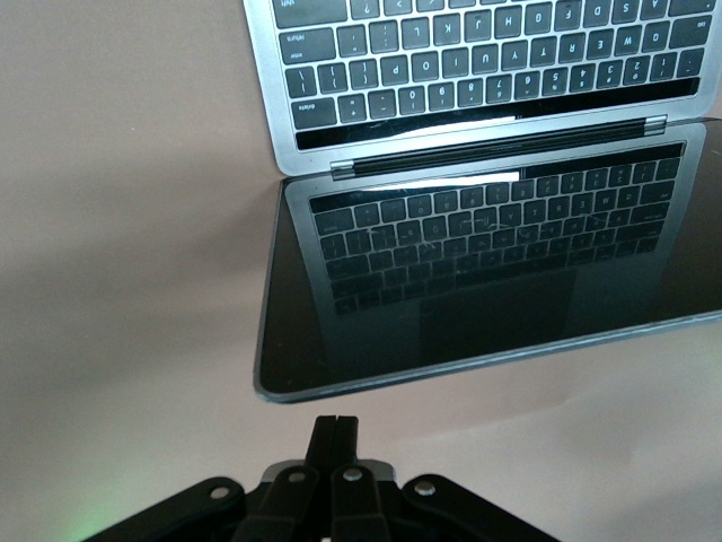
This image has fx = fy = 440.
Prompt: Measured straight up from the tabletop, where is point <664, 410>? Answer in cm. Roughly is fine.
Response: Approx. 0 centimetres

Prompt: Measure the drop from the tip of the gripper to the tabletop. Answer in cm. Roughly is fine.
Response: Approx. 17 centimetres

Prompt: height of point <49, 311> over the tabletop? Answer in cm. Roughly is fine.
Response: Approx. 0 centimetres

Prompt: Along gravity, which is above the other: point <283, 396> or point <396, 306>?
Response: Point <283, 396>

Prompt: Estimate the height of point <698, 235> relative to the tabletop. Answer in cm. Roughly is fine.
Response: Approx. 13 centimetres

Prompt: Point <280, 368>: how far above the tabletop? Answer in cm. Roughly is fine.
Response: Approx. 17 centimetres

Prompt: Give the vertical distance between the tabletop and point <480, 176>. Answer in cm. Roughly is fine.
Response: Approx. 4 centimetres

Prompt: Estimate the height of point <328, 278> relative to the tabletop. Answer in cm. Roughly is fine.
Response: Approx. 11 centimetres

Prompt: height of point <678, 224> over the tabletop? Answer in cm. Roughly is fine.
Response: Approx. 12 centimetres

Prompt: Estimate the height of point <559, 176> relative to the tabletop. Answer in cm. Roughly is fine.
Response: Approx. 5 centimetres

